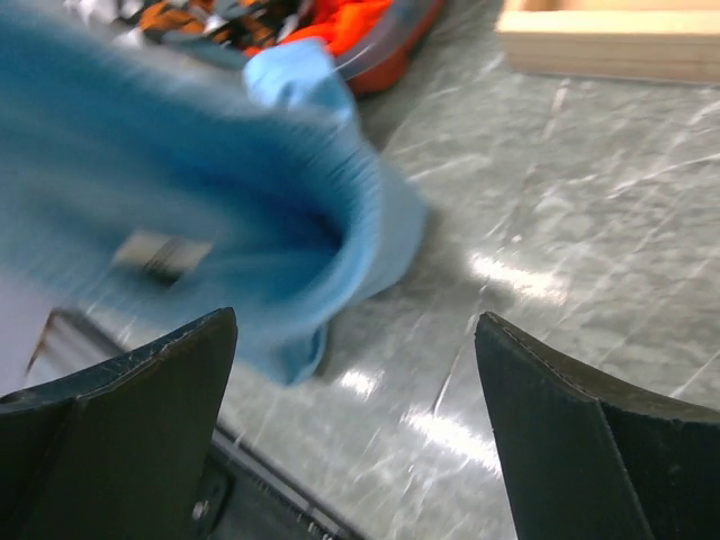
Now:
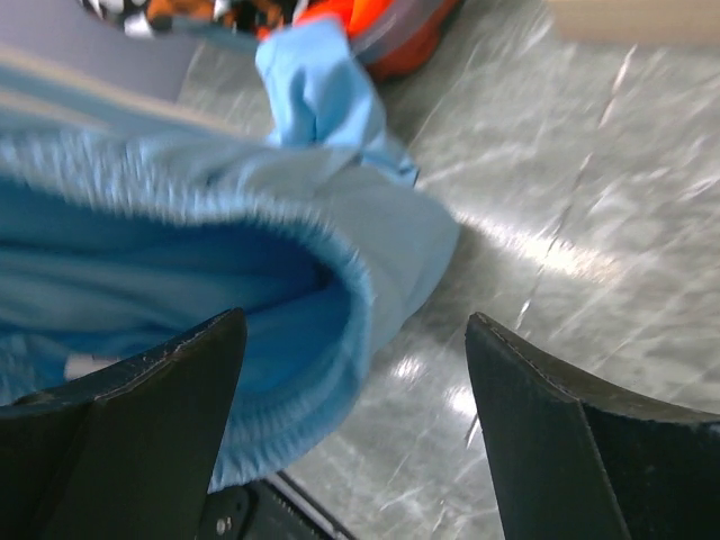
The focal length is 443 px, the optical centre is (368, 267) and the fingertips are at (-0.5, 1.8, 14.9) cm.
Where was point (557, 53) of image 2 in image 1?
[507, 80]
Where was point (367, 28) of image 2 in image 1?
[347, 50]
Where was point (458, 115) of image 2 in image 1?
[424, 128]
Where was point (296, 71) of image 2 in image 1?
[285, 82]
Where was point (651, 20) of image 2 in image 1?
[580, 57]
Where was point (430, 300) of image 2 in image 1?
[399, 287]
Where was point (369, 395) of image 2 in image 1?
[345, 376]
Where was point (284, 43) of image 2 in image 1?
[274, 58]
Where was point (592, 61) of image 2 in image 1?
[536, 87]
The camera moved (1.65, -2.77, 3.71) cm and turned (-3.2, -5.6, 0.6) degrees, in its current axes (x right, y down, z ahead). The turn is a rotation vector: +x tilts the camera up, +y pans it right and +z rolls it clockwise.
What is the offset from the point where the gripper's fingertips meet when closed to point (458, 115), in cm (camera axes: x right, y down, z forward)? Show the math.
Same point in image 1: (424, 128)
Lens distortion: small
With the camera's turn undone = (424, 128) rotated by (3.2, 5.6, -0.6) degrees = (469, 97)
Disparity in y = 97 - 115 = -18 px
Pixels from centre = 97 - 267 = -170 px
Depth = (focal length · move down - pixels from centre · move ahead) / disparity = (443 · (-2.77) - (-170) · 3.71) / (-18) = (-1227.11 - (-630.7)) / (-18) = -596.41 / (-18) = 33.1 cm
Right of the camera = (x - centre x) · depth / focal length = (458 - 368) · 33.1 / 443 = 6.7 cm
Down from the camera = (y - centre y) · depth / focal length = (115 - 267) · 33.1 / 443 = -11.4 cm
From the fingertips = (right, down, depth) - fingertips = (6.7, -11.4, 33.1) - (-0.5, 1.8, 14.9) = (7.2, -13.2, 18.2) cm
Between the fingers? no
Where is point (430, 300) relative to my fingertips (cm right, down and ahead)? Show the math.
Same point in image 1: (399, 287)
Lens distortion: small
With the camera's turn undone = (399, 287) rotated by (3.2, 5.6, -0.6) degrees = (443, 262)
Disparity in y = 262 - 300 = -38 px
Pixels from centre = 262 - 267 = -5 px
Depth = (focal length · move down - pixels from centre · move ahead) / disparity = (443 · (-2.77) - (-5) · 3.71) / (-38) = (-1227.11 - (-18.55)) / (-38) = -1208.56 / (-38) = 31.8 cm
Right of the camera = (x - centre x) · depth / focal length = (430 - 368) · 31.8 / 443 = 4.5 cm
Down from the camera = (y - centre y) · depth / focal length = (300 - 267) · 31.8 / 443 = 2.4 cm
From the fingertips = (right, down, depth) - fingertips = (4.5, 2.4, 31.8) - (-0.5, 1.8, 14.9) = (5.0, 0.6, 16.9) cm
Between the fingers? no
